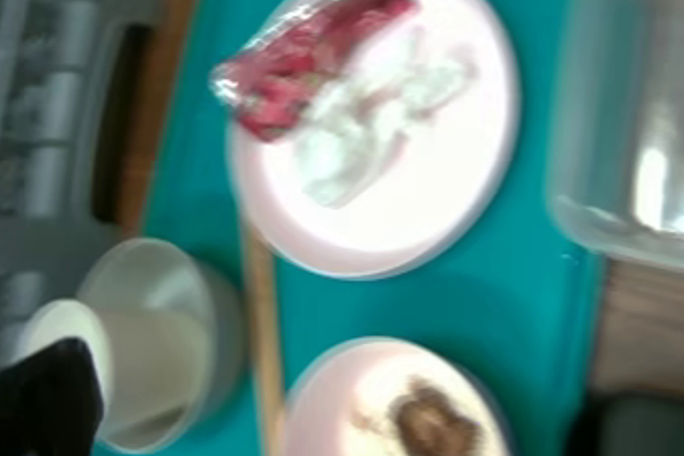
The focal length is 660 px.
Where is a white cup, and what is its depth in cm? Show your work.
Position in the image: (151, 343)
Edge pixels: (67, 299), (178, 407)
Size in the image = √((178 − 67)² + (407 − 299)²) = 155 px
Physical size ≈ 8.4 cm
Distance = focal length × physical size / size in the image = 660 × 8.4 / 155 = 35.8 cm
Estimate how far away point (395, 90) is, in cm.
38.6
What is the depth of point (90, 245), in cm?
46.5
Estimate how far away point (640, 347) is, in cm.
30.5
